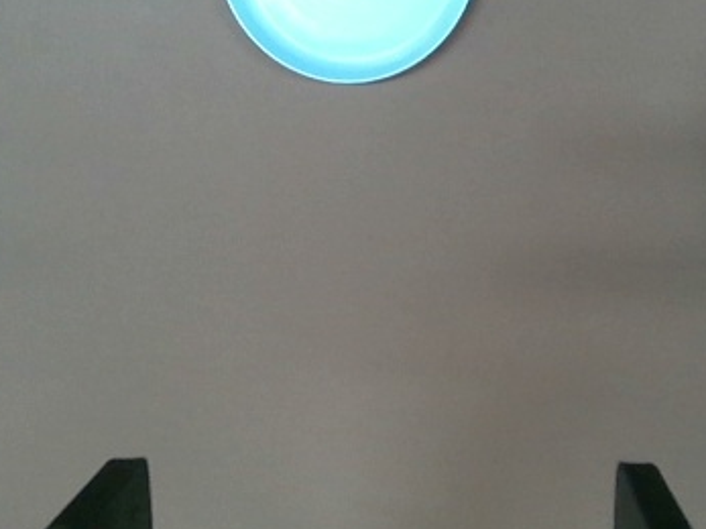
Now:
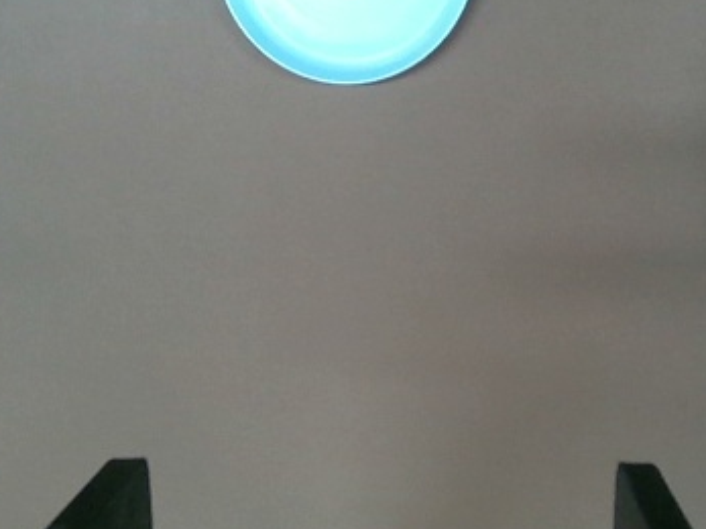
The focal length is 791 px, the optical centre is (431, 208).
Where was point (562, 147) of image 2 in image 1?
[564, 146]
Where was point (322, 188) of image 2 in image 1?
[323, 187]
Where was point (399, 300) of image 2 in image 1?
[400, 299]
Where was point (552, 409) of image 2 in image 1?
[553, 409]
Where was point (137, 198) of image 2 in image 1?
[138, 197]
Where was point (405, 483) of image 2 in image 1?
[406, 482]
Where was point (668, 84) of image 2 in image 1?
[670, 83]
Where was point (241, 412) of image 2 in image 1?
[241, 411]
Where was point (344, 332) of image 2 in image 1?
[345, 332]
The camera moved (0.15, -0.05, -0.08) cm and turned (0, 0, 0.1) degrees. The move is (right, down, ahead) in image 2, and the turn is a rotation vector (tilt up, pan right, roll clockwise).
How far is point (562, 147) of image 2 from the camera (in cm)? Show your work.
In image 1: (564, 146)
Lens distortion: small
Corrected for the turn = (564, 146) rotated by (0, 0, -0.1) degrees = (564, 146)
Parallax in x = 564 - 562 = 2 px, too small to triangulate
Depth ≈ 59.5 cm
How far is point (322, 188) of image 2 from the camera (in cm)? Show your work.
In image 1: (323, 187)
Lens distortion: small
Corrected for the turn = (323, 187) rotated by (0, 0, -0.1) degrees = (323, 187)
Parallax in x = 323 - 322 = 1 px, too small to triangulate
Depth ≈ 60.7 cm
